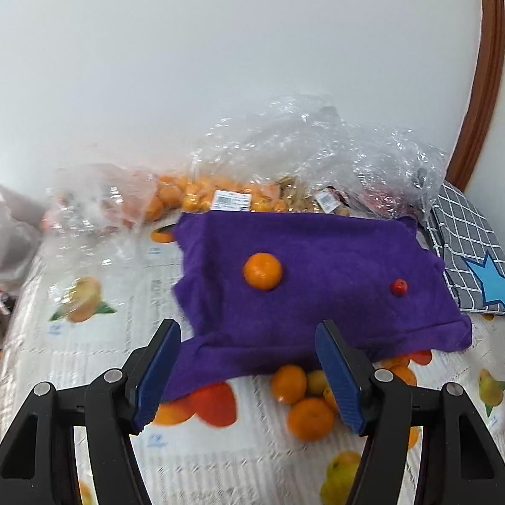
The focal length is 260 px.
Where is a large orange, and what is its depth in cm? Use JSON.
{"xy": [263, 271], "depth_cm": 28.3}
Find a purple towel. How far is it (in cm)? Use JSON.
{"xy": [340, 264], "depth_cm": 34.7}
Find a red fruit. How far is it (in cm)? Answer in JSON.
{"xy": [213, 403], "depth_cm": 20.7}
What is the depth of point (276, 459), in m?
0.172
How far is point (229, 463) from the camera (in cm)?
16.7
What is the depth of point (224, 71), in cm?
34.9
